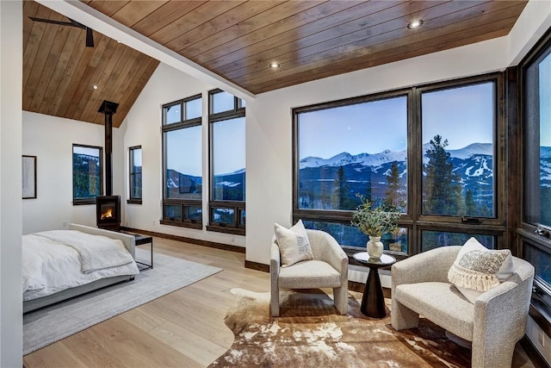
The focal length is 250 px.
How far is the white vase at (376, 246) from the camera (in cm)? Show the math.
Endpoints: (375, 236), (375, 259)
Physical span ≈ 24.1 cm
Span in the image = 259 - 236 = 23 px
Distance = focal length × physical span / span in the image = 250 × 24.1 / 23 = 262.0 cm
